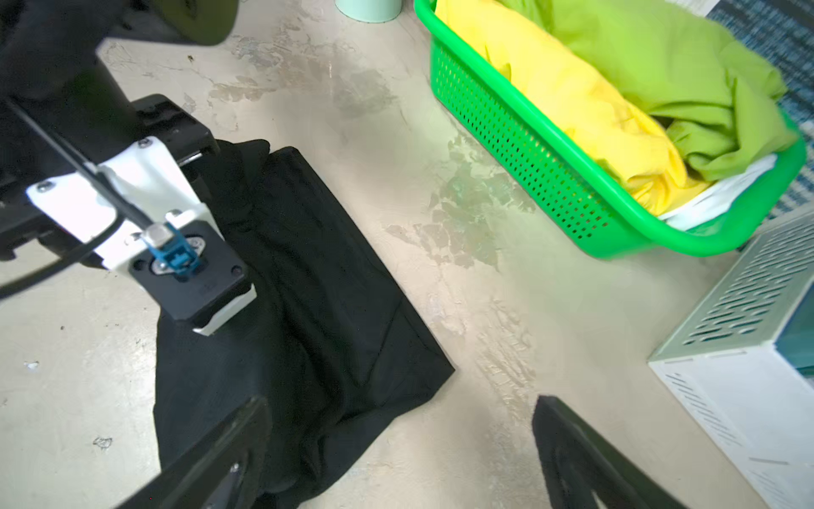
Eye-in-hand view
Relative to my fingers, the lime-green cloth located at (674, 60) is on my right.
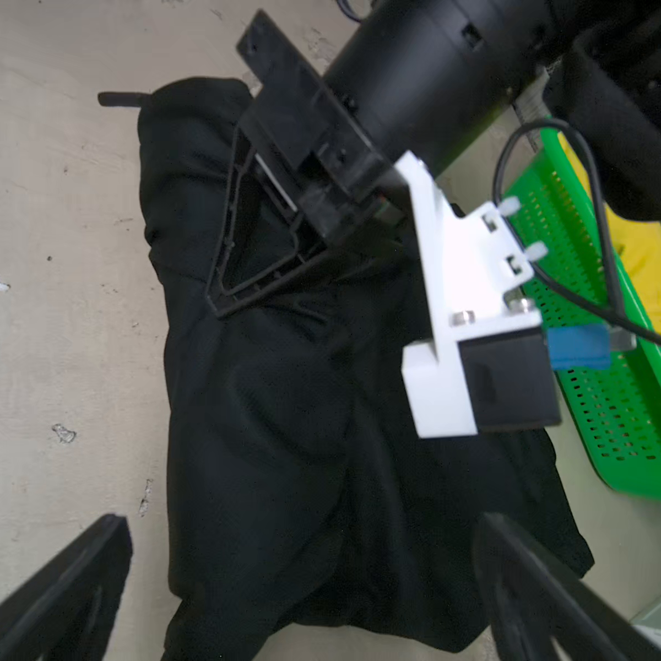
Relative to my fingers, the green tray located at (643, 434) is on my right.
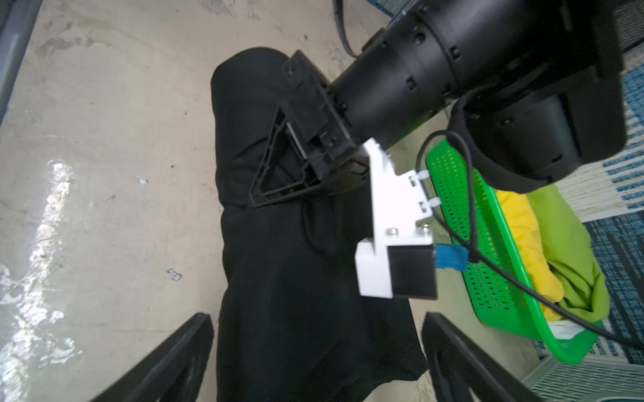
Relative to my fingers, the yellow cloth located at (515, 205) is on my right.
